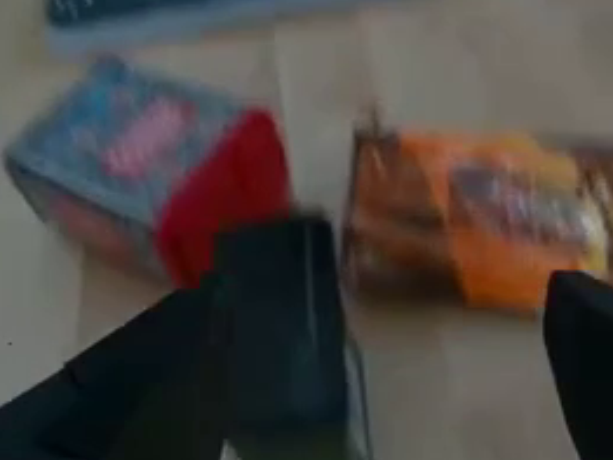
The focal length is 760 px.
> is point [477, 282] closer than 60 cm to the camera
Yep.
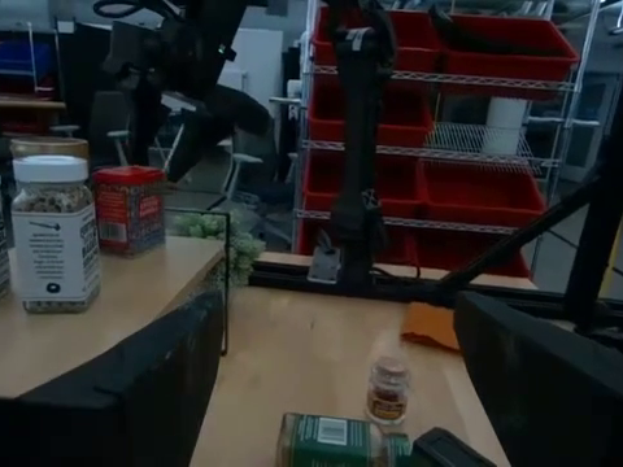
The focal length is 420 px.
> is point [107, 295] closer than 10 cm to the camera
Nope.
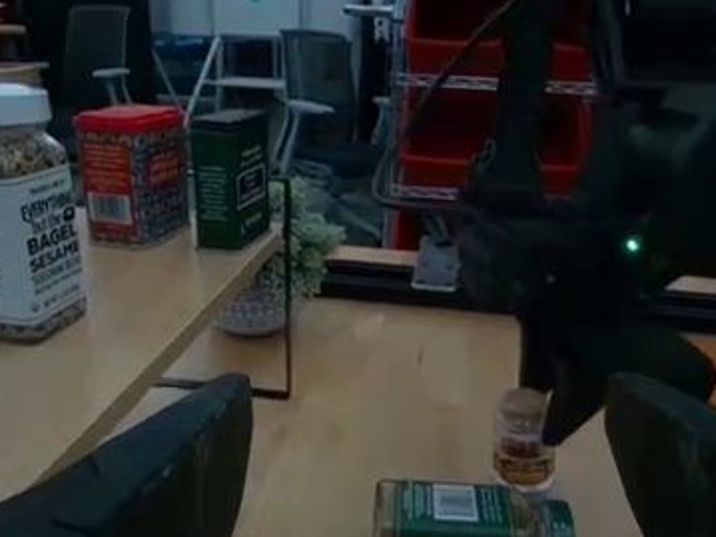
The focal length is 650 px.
> is point [170, 46] closer than 1000 cm to the camera
Yep.
